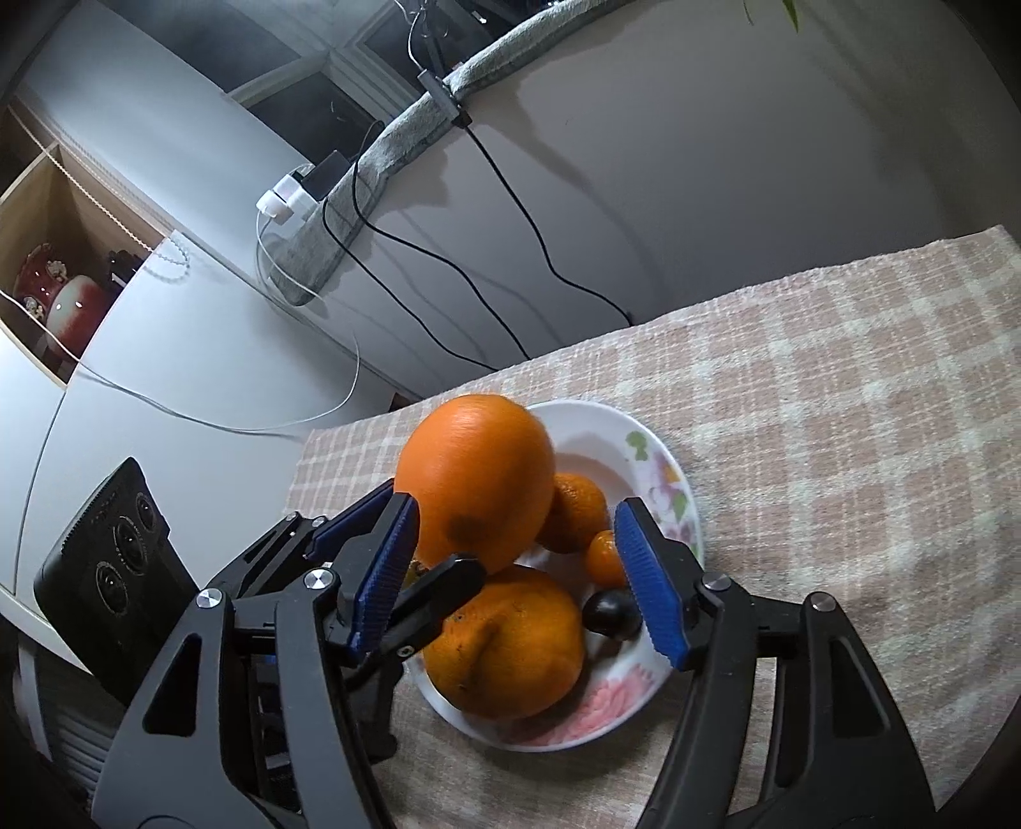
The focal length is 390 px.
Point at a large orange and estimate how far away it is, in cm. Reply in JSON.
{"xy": [476, 464], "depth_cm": 14.0}
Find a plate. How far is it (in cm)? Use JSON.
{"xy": [597, 441], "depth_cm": 19.1}
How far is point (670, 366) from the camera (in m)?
0.21
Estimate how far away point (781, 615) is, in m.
0.06
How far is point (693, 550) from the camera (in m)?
0.13
